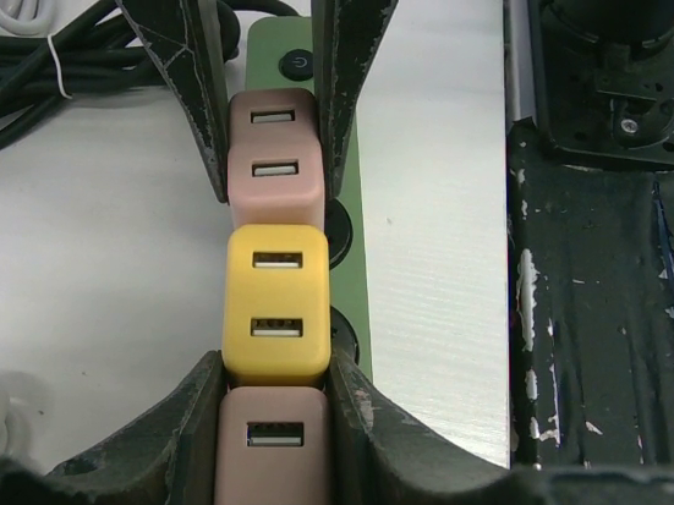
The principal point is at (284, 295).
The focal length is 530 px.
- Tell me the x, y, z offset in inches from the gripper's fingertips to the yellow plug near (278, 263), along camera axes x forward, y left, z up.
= (-0.6, 0.0, 1.0)
